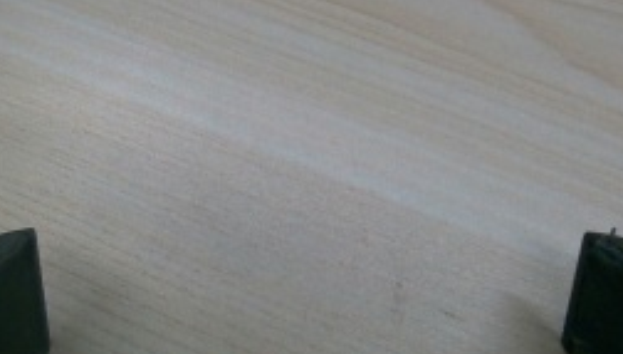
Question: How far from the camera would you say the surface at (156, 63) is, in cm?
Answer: 12.6 centimeters

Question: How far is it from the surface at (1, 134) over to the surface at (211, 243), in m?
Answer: 0.054 meters

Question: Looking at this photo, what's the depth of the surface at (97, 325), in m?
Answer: 0.093 meters

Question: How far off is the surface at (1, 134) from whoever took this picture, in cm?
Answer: 11.2 centimeters

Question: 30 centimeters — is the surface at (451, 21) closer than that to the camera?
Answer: yes

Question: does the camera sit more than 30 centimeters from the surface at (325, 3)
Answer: no

